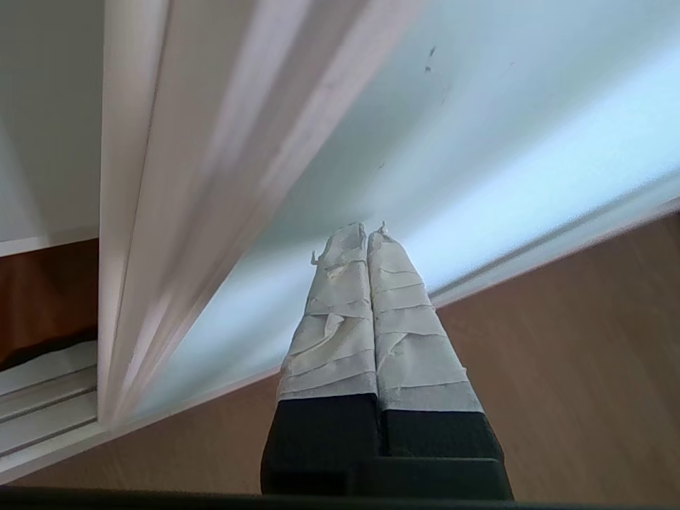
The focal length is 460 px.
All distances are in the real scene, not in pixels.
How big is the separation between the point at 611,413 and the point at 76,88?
1.408m

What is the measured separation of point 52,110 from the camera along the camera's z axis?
290mm

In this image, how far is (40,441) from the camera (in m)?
0.588

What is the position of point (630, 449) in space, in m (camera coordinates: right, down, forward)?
(0.756, 0.508, 1.230)

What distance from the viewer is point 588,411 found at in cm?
120.8

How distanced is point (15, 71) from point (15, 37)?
2.8 cm

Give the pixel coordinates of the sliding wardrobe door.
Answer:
(501, 127)

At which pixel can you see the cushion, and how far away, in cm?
(27,304), 53.7 cm

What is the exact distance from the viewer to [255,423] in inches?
31.34

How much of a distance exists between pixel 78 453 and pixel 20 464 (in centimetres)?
6.9

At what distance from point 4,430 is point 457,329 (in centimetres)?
88.4

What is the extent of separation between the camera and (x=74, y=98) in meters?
0.300

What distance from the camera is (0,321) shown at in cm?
53.5

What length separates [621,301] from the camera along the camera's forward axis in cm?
146.9

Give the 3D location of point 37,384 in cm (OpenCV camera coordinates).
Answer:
(-41.7, 17.9, 61.1)

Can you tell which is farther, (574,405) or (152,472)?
(574,405)

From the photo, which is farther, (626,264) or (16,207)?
(626,264)

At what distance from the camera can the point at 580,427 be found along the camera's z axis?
1.172 m

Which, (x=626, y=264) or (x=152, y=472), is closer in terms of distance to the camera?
(x=152, y=472)
